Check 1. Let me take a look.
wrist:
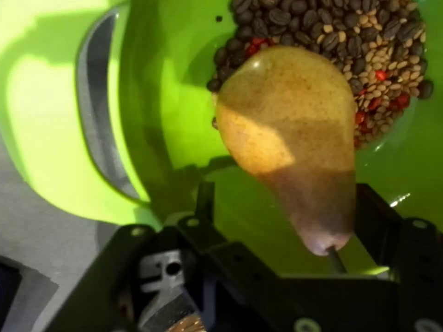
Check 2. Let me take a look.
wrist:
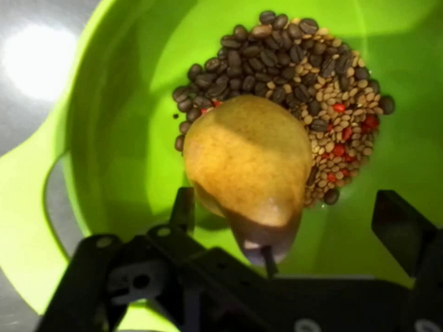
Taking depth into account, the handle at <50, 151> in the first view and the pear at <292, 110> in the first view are 0.092 m apart.
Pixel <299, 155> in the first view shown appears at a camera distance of 0.138 m.
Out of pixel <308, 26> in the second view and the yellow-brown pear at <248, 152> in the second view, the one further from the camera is pixel <308, 26> in the second view.
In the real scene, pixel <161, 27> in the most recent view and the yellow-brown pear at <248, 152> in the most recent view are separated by 0.079 m, point to point.
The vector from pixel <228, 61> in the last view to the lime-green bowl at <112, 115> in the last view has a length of 0.073 m.
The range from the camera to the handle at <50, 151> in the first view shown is 0.118 m.
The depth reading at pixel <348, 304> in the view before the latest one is 0.086 m.
